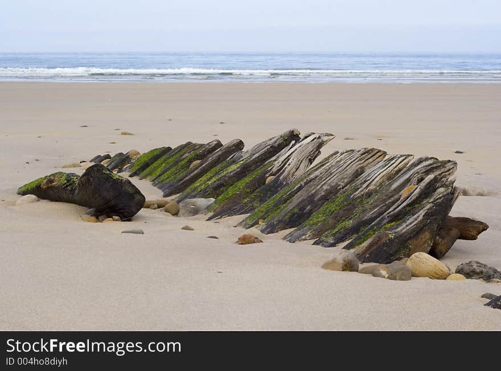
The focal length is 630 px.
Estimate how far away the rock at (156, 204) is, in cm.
664.8
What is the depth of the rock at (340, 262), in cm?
404.7
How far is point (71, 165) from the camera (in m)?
8.734
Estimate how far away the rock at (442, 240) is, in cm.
455.9
